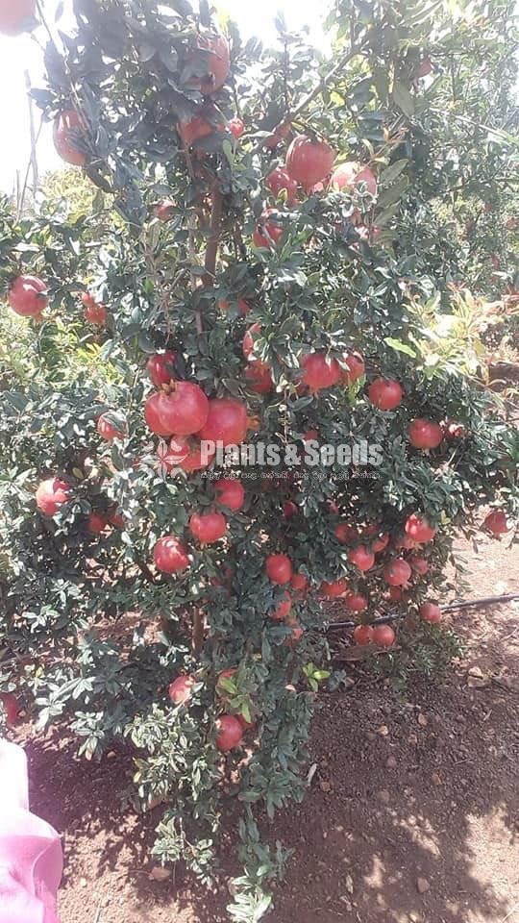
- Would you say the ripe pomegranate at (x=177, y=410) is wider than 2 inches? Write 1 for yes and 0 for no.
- 1
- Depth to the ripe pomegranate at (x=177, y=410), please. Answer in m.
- 1.034 metres
